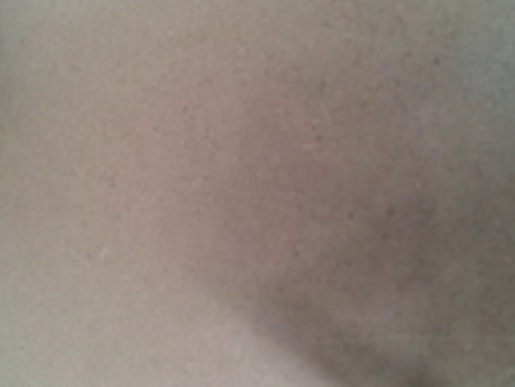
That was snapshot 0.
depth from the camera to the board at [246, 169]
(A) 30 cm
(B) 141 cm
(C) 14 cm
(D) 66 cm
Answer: C
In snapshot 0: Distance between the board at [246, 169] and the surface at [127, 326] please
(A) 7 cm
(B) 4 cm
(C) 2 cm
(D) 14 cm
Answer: A
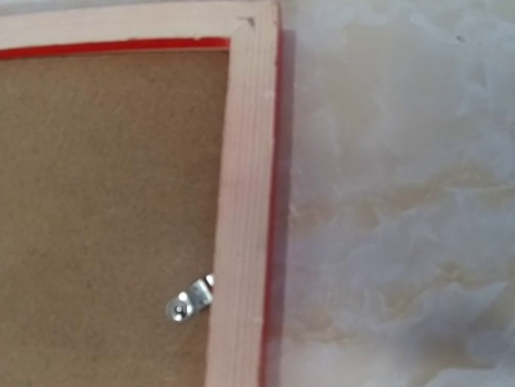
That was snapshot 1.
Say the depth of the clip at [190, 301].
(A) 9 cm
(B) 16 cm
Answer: B
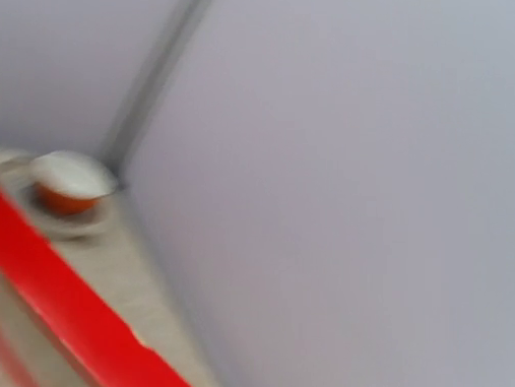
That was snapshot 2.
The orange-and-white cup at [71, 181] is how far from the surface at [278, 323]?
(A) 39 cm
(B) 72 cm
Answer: A
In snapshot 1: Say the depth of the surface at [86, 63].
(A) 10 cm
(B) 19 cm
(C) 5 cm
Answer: B
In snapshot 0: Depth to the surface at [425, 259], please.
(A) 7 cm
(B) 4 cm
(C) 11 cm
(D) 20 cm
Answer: C
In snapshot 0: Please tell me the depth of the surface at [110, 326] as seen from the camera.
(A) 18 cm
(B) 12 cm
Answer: A
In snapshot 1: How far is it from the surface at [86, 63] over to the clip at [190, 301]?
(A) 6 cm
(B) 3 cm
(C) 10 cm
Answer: C
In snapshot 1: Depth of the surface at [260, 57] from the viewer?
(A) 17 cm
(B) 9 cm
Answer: A
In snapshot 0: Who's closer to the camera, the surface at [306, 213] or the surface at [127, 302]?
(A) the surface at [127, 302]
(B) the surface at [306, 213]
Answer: B
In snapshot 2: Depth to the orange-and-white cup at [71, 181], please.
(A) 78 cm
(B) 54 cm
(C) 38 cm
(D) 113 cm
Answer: A
